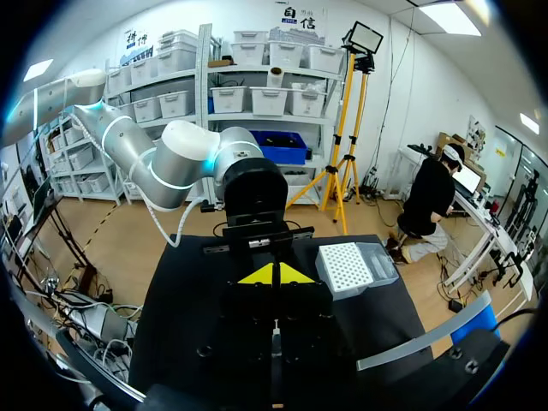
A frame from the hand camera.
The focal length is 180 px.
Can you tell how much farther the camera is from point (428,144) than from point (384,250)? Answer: 1.600 metres.
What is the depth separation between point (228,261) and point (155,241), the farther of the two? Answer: 0.918 metres.
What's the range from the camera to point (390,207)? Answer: 2.108 metres.
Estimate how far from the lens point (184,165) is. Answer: 0.259 metres.
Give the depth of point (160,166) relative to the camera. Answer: 0.249 metres.
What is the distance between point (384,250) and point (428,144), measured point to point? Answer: 2.855 metres.
